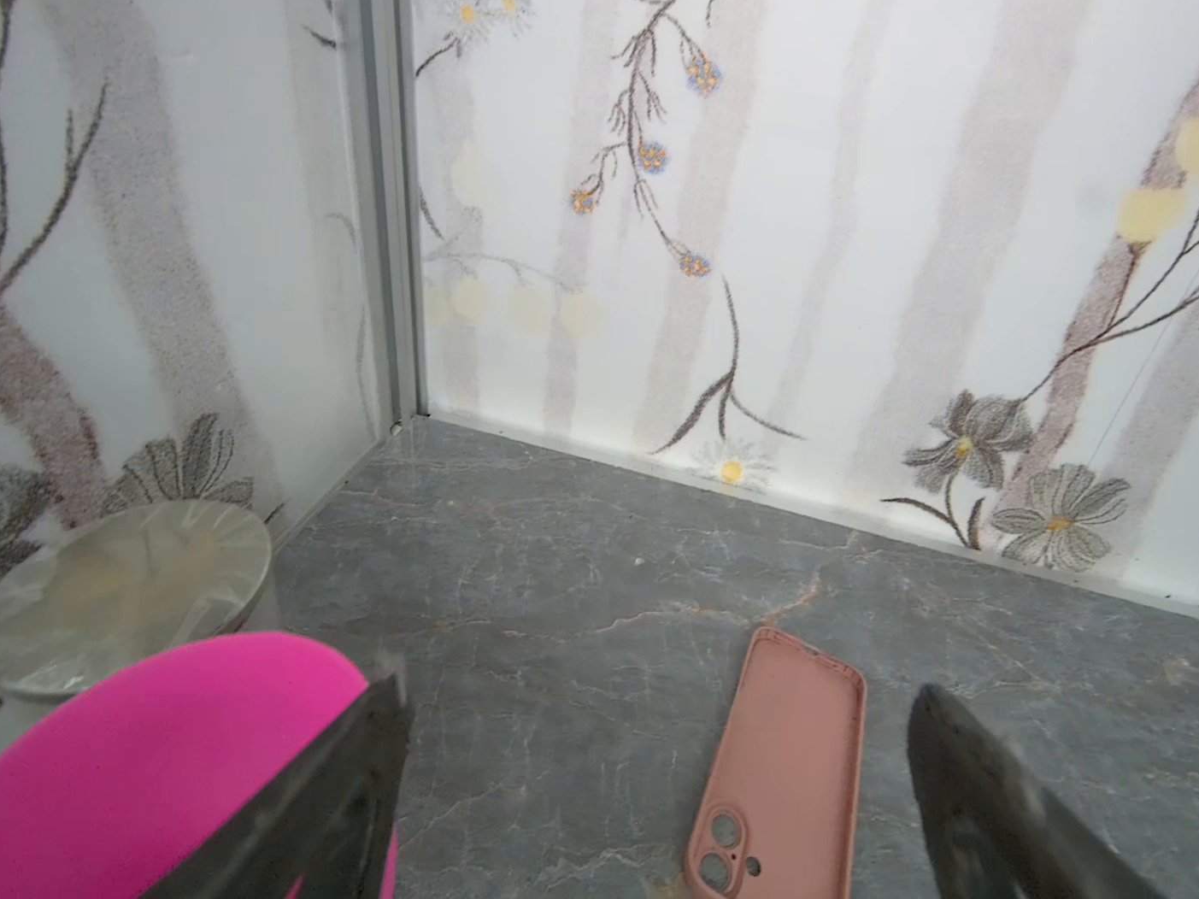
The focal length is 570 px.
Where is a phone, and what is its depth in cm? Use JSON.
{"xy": [771, 840], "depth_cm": 28.3}
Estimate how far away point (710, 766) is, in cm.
30.9
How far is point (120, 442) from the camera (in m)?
0.307
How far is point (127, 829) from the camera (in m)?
0.136
